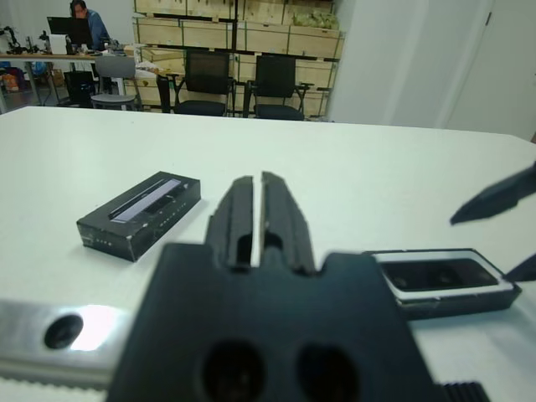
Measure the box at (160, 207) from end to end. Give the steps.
Real span ≈ 11.7 cm
Edge pixels: (93, 248), (199, 184)
Span in pixels = √((199 - 93)² + (248 - 184)²) = 124 px
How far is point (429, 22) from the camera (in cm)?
171.9
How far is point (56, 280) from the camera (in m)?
0.177
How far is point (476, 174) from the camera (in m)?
0.415
